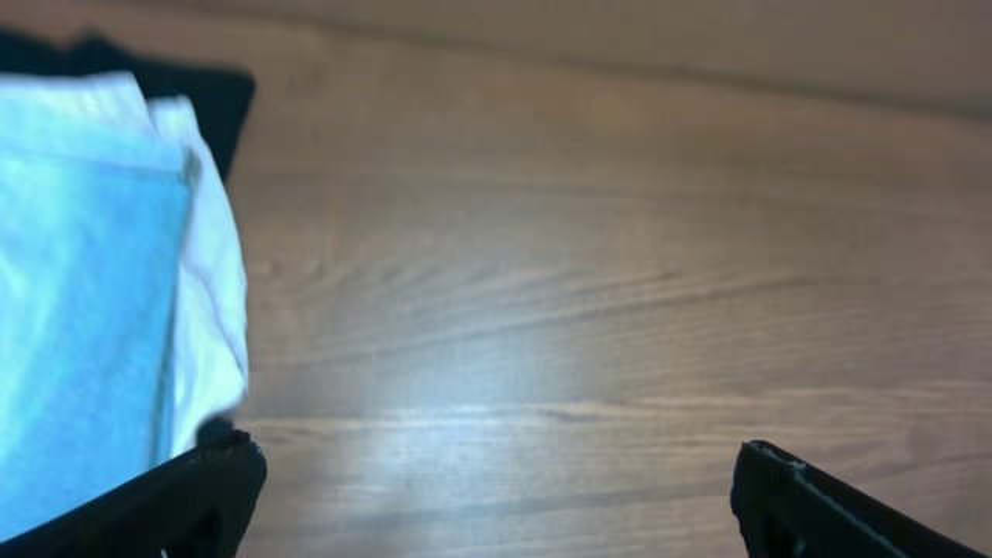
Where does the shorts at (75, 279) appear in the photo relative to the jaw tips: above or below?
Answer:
Above
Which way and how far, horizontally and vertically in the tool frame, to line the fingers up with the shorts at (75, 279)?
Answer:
Left by 10.1 inches, down by 2.4 inches
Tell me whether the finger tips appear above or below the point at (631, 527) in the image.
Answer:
Above
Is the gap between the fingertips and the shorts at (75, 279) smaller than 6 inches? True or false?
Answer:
False
